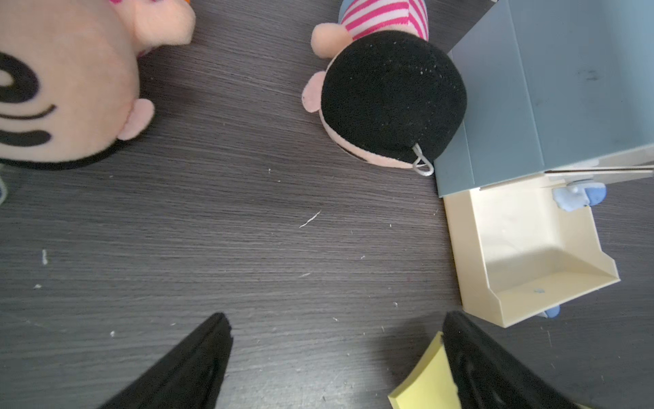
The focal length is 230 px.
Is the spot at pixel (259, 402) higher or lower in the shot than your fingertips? lower
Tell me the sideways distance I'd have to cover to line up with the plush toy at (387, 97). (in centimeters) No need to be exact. right 4 cm
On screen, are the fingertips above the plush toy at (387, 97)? no
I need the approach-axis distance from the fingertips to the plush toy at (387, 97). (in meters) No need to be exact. 0.10 m
